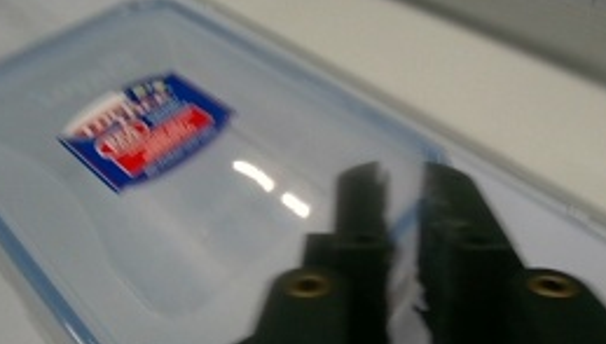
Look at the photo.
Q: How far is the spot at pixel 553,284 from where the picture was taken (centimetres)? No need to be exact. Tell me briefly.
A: Estimated at 7 centimeters.
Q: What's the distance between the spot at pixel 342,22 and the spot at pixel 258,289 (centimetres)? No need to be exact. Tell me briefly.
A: roughly 23 centimeters
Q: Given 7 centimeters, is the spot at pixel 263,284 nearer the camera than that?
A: no
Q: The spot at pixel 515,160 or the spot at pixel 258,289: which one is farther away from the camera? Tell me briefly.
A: The spot at pixel 515,160 lies farther out.
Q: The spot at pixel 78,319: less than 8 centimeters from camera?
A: no
